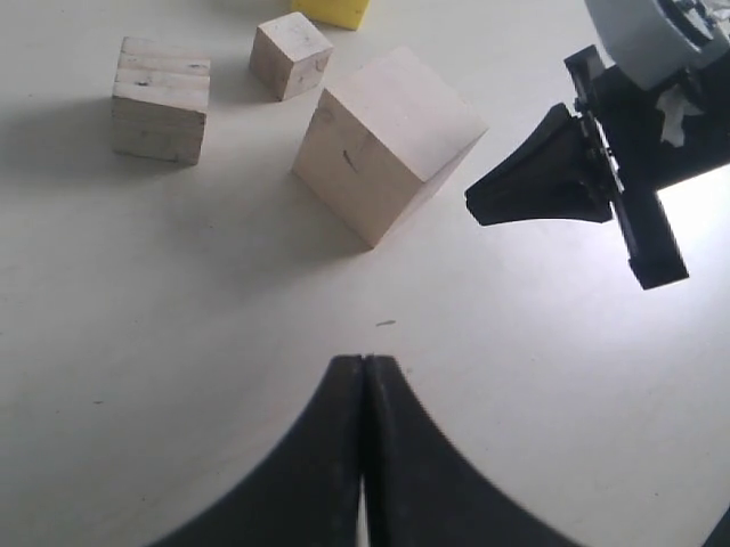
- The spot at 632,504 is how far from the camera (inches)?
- 13.8 in
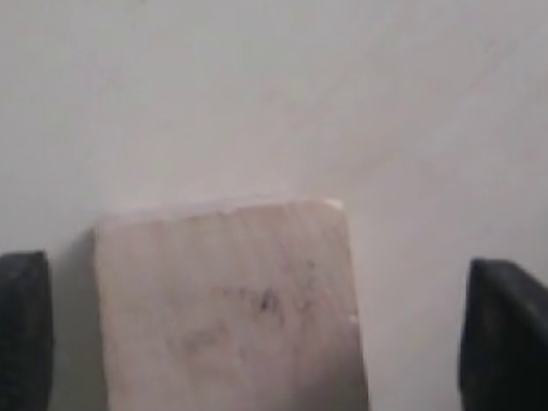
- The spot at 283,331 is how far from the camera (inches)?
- 5.1 in
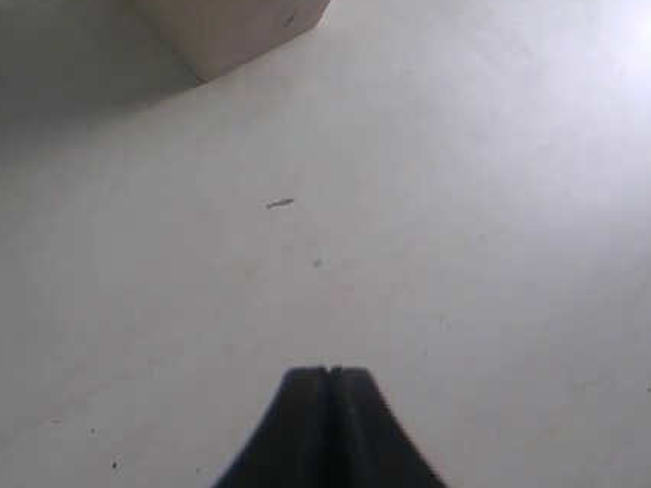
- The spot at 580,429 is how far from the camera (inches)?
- 13.8 in
